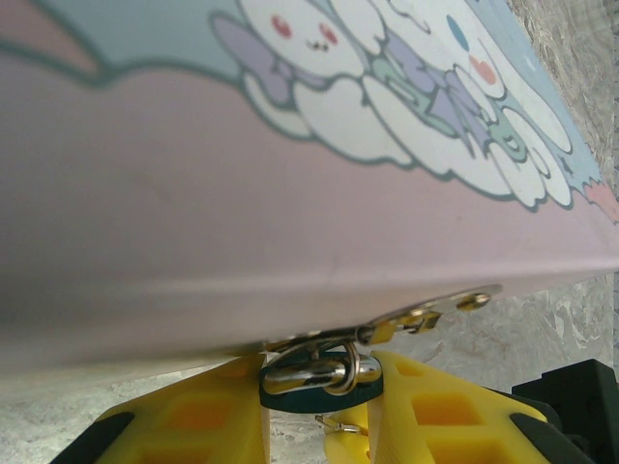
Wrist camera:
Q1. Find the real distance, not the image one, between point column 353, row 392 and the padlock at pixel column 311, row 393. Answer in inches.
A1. 0.3 inches

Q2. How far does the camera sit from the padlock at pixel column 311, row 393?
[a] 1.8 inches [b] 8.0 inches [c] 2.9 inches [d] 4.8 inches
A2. [c]

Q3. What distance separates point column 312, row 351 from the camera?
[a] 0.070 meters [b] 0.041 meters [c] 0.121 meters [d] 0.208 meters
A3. [a]

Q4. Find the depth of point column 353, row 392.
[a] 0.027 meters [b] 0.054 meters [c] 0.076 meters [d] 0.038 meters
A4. [c]

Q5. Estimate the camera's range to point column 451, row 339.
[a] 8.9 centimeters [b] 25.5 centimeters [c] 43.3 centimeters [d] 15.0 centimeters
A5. [b]

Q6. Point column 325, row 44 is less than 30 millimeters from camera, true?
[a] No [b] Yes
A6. [a]

